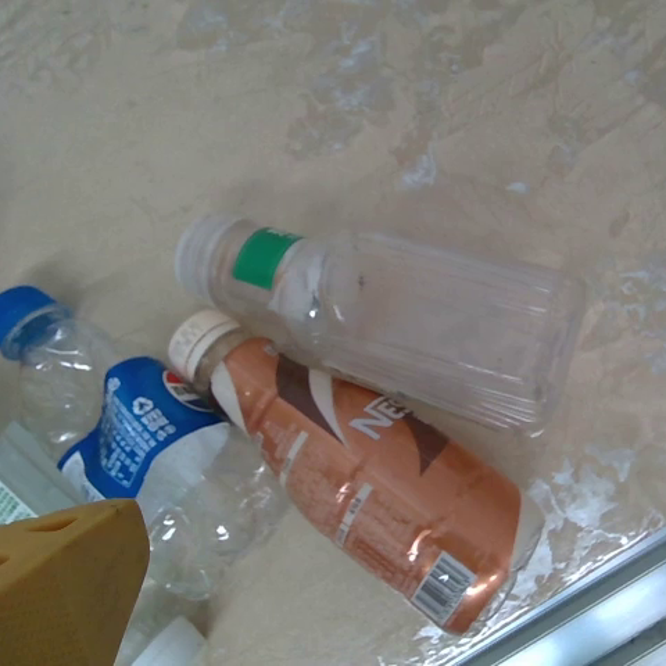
1. If this photo were rotated 180 degrees, which would then sit nearer the top edge, the green-tagged bottle at (x=389, y=326) or the brown bottle at (x=375, y=493)? Return JSON.
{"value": "the brown bottle"}
2. A scan reads the image's pixels row by row starting from the top. Which does it reach first, the green-tagged bottle at (x=389, y=326) or the brown bottle at (x=375, y=493)? Return JSON.
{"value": "the green-tagged bottle"}
